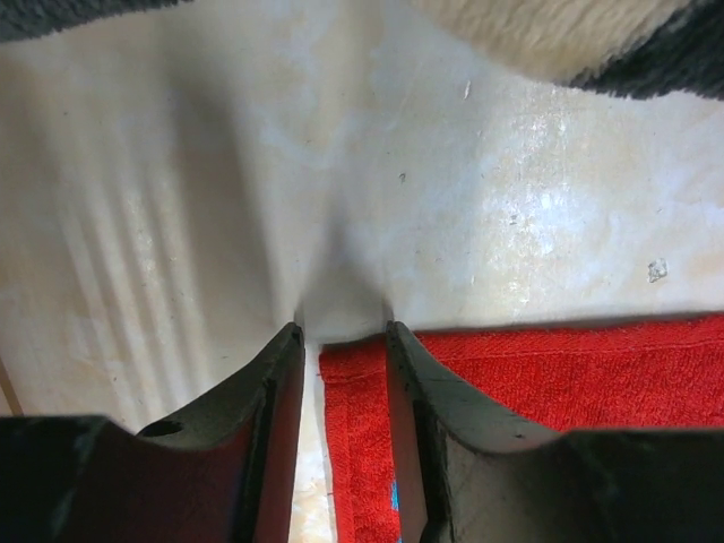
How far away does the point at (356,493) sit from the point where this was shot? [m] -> 0.183 m.
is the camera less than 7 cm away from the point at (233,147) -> No.
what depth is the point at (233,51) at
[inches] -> 4.6 in.
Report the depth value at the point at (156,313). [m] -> 0.146 m.
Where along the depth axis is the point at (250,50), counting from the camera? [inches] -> 4.6 in.
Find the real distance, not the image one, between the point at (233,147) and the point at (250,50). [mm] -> 24 mm.
